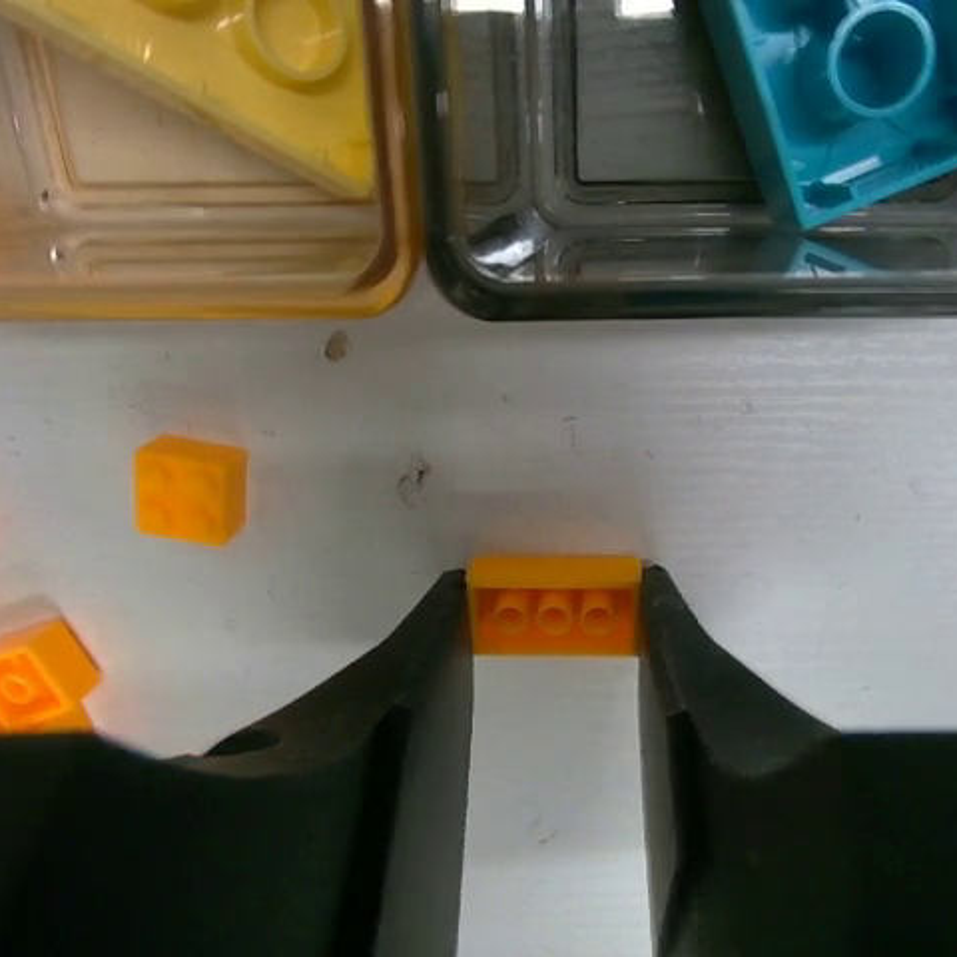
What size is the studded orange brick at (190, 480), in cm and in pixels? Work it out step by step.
Real size ~ 1.8 cm
Endpoints: (182, 539), (197, 440)
Size in pixels = sqrt((197 - 182)**2 + (539 - 440)**2) = 100 px
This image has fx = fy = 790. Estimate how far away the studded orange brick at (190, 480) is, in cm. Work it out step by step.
Depth = focal length * real size / size in pixels = 790 * 1.8 / 100 = 14.2 cm
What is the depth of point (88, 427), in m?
0.141
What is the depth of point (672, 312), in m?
0.072
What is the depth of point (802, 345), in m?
0.135
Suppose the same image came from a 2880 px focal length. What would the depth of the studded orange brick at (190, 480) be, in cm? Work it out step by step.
Depth = focal length * real size / size in pixels = 2880 * 1.8 / 100 = 51.8 cm
